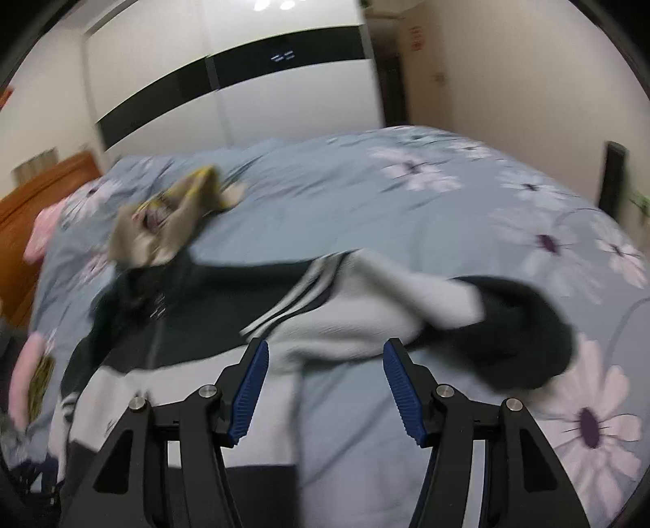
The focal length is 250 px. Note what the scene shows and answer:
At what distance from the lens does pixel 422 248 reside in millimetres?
328

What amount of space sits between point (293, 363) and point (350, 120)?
1.746 metres

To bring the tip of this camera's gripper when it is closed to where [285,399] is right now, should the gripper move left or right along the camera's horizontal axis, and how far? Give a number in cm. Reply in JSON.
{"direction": "left", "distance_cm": 3.5}

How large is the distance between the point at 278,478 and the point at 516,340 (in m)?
0.224

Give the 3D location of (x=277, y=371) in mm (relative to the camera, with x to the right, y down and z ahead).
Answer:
(-44, 89, 221)

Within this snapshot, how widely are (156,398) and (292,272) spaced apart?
0.238m

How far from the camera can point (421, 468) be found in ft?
0.469

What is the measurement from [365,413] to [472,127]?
2.766m

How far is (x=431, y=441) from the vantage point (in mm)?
61

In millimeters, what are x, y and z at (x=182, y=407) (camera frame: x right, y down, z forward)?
(-46, 43, 64)

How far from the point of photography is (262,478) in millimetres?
142

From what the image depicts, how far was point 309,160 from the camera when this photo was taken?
61.2 cm

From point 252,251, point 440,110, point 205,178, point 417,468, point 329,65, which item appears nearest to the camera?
point 417,468

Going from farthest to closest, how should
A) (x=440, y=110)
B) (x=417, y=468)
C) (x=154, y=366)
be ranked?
(x=440, y=110)
(x=154, y=366)
(x=417, y=468)

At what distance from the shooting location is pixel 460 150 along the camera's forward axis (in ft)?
2.168

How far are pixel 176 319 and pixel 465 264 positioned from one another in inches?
16.15

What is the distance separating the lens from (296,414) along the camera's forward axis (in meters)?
0.203

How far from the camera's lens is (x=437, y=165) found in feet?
1.883

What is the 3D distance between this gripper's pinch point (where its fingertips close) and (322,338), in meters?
0.109

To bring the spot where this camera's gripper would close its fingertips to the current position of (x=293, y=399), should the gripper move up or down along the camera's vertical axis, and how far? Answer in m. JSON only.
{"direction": "down", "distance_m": 0.072}

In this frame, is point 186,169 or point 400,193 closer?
point 400,193

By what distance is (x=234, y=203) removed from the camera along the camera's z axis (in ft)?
1.898

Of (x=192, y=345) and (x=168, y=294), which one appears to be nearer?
(x=192, y=345)

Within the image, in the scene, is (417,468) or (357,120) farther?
(357,120)

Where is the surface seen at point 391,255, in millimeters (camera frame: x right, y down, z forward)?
(91, -29, 329)

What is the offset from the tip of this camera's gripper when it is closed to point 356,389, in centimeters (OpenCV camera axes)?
(2.9, 6.6, 8.2)

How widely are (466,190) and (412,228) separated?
0.697 ft
